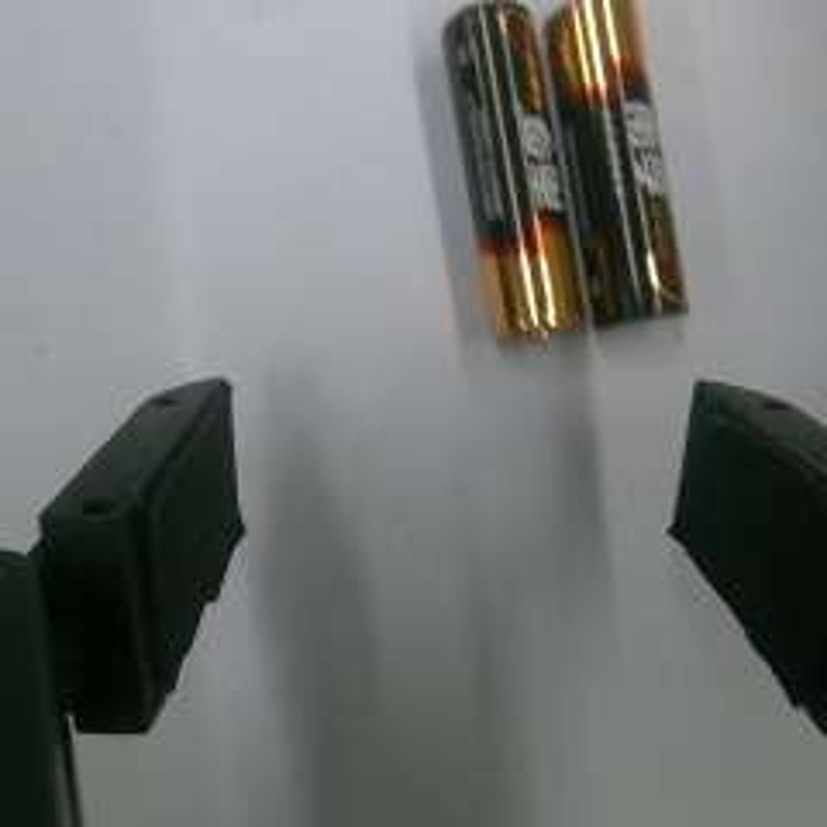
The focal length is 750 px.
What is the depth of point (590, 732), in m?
0.12
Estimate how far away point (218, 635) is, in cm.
12.3
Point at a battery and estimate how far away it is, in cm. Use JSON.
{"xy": [494, 56], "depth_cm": 11.2}
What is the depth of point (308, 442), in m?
0.12
